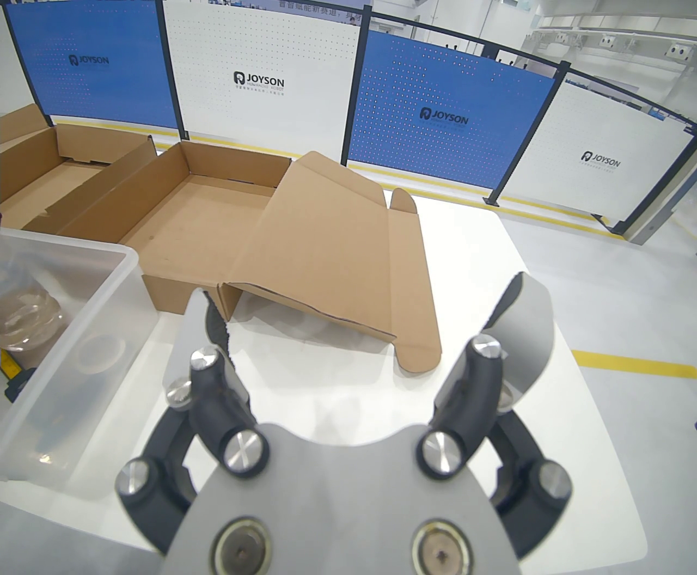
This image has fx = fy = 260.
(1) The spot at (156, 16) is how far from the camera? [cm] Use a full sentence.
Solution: The z-distance from the camera to the spot at (156, 16) is 169cm.
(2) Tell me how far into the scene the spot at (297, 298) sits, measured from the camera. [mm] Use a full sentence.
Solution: The spot at (297, 298) lies at roughly 280mm from the camera.
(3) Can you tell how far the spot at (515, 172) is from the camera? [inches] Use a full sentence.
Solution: The z-distance from the camera to the spot at (515, 172) is 89in.
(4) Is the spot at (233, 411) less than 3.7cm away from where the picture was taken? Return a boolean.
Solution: false
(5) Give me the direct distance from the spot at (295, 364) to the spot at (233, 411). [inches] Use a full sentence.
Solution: The actual distance between the spot at (295, 364) and the spot at (233, 411) is close to 9in.
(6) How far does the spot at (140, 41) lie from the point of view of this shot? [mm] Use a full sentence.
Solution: The range from the camera to the spot at (140, 41) is 1798mm.
